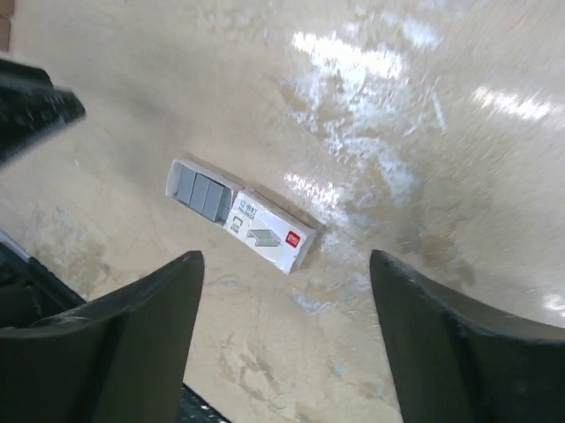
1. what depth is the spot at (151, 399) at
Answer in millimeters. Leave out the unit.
93
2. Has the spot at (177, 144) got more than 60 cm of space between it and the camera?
Nope
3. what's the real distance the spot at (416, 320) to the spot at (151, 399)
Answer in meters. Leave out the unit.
0.075
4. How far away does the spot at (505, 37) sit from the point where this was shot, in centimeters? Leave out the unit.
15.4
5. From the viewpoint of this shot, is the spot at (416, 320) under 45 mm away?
Nope
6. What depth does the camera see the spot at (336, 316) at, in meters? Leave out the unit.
0.222
